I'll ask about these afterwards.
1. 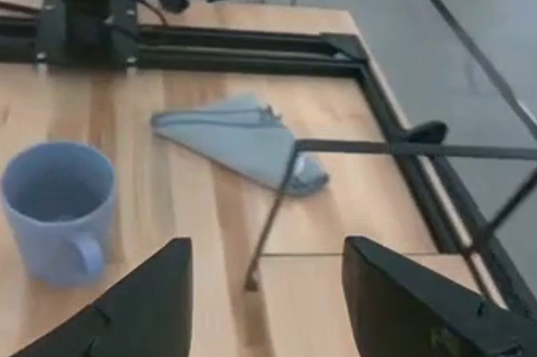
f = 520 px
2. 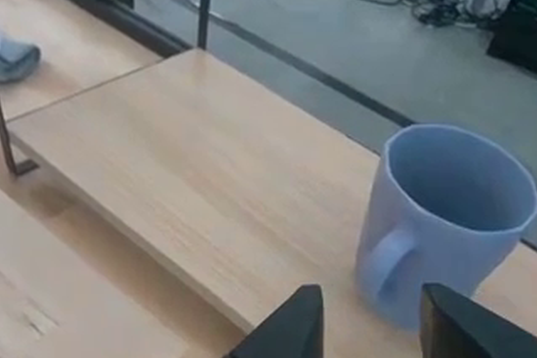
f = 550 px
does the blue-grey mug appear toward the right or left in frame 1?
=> Left
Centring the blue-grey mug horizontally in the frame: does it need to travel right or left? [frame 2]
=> Left
